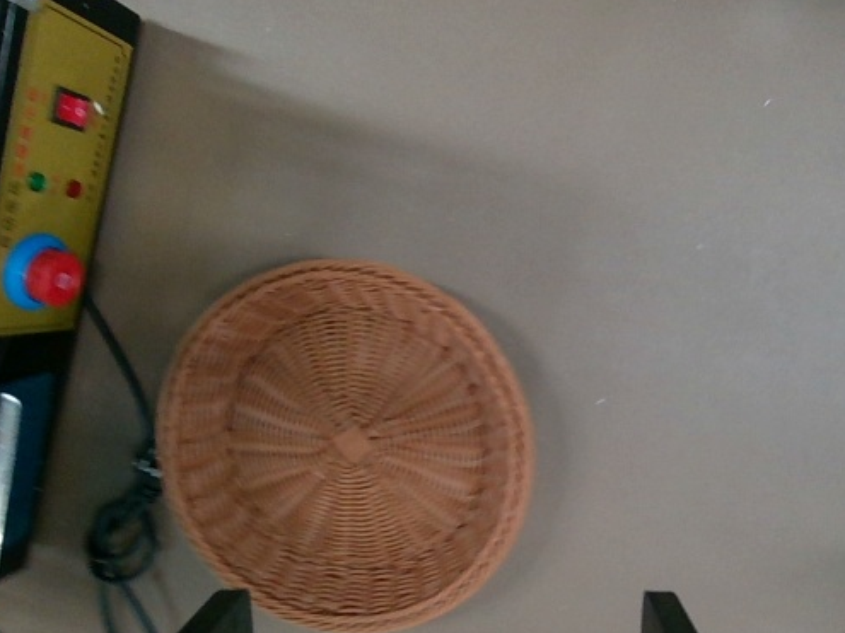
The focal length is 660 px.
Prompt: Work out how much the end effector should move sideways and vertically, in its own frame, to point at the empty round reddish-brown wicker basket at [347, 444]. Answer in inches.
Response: 4.4 in left, 2.2 in down.

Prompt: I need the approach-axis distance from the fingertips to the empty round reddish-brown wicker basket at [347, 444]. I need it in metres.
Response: Roughly 0.375 m.

